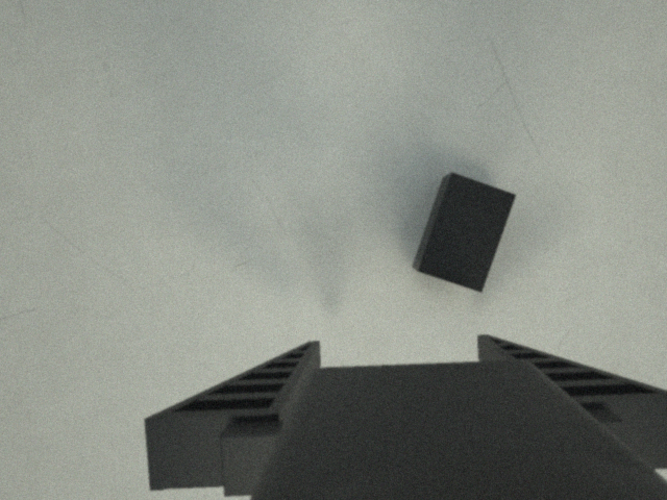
Query: Distance of the spot at x=431, y=17 from the lens?
[1] 31 centimeters
[2] 18 centimeters
Result: [2] 18 centimeters
Query: Which object, the block near x=463, y=231 or the spot at x=45, y=409, has more distance to the camera?
[1] the spot at x=45, y=409
[2] the block near x=463, y=231
Result: [1] the spot at x=45, y=409
Query: Where along the depth axis is the spot at x=644, y=194, counting from the camera?
[1] 18 centimeters
[2] 10 centimeters
Result: [1] 18 centimeters
Query: How far apart, point to point, are the block near x=463, y=231 and the spot at x=404, y=209?
[1] 3 centimeters
[2] 7 centimeters
Result: [1] 3 centimeters
